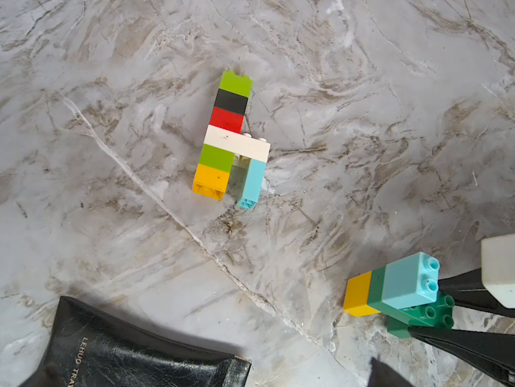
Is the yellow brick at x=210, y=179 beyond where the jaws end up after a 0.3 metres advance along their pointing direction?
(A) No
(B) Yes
A
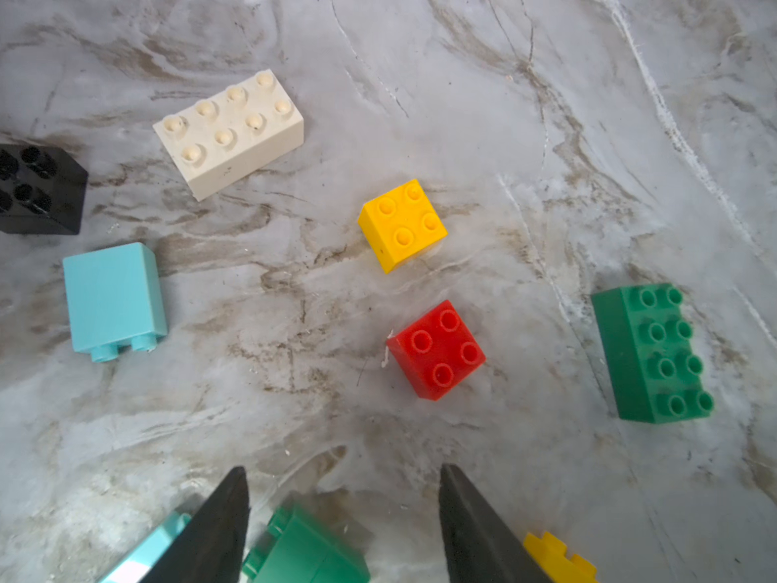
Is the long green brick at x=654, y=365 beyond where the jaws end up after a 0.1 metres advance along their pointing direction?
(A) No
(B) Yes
A
